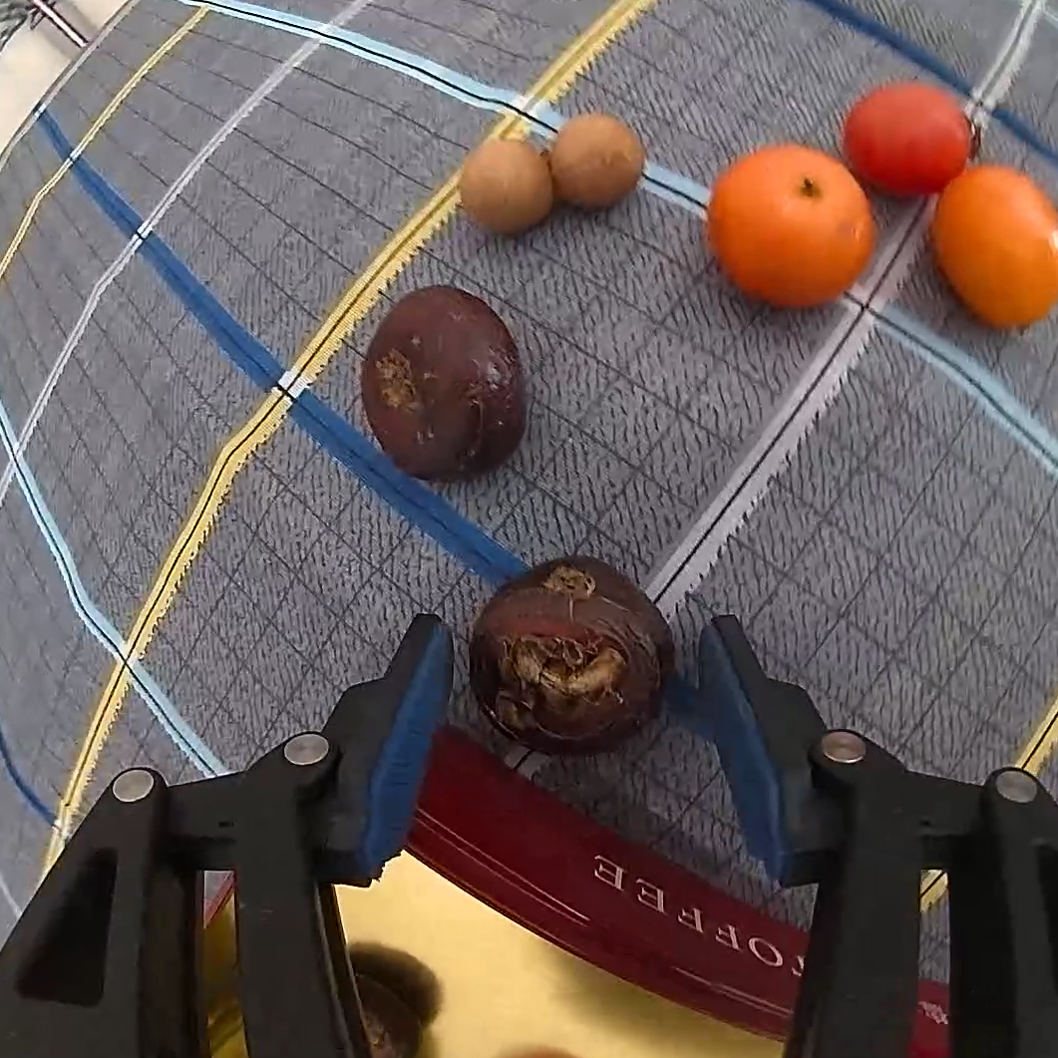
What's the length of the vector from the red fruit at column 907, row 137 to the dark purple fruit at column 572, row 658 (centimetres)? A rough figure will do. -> About 14 centimetres
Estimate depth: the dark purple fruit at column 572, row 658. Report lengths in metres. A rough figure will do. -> About 0.11 metres
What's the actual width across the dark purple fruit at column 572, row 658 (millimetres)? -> About 39 millimetres
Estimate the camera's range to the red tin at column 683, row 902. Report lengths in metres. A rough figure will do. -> About 0.11 metres
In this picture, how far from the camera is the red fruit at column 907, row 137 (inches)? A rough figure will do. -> About 5 inches
